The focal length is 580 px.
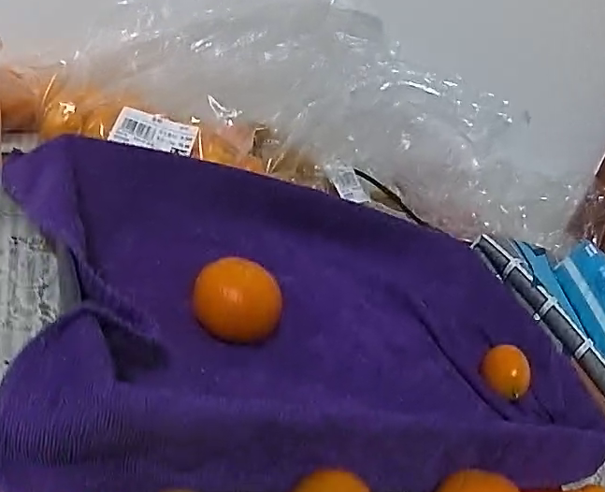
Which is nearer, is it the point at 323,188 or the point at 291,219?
the point at 291,219

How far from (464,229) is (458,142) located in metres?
0.114

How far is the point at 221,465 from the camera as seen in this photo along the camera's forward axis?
0.174 meters

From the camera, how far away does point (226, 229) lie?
0.349 m

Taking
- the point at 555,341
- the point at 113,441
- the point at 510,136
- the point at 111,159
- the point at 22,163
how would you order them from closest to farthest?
the point at 113,441 < the point at 22,163 < the point at 111,159 < the point at 555,341 < the point at 510,136

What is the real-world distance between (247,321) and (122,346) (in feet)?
0.224

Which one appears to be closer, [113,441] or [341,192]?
[113,441]

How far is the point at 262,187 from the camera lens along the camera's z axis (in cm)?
37.1

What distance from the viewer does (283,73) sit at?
1.589ft

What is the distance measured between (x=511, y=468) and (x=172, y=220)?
0.737 feet

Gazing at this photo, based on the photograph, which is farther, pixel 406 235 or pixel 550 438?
pixel 406 235

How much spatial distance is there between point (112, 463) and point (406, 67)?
484mm

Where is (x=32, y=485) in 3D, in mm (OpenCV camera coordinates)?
(-77, 67, 140)

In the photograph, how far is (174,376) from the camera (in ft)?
0.711

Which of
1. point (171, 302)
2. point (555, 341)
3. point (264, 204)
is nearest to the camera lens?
point (171, 302)

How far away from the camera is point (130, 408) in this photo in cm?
15.2

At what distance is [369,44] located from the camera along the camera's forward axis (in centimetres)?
53.0

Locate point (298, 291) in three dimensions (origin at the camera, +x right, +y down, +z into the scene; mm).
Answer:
(-2, 26, 326)

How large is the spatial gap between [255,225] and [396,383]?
13.5cm

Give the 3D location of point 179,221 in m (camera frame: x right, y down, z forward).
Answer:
(-0.070, -0.015, 0.328)

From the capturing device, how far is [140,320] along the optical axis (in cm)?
20.5

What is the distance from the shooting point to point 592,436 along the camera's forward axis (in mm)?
296

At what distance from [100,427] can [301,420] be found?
0.066 meters
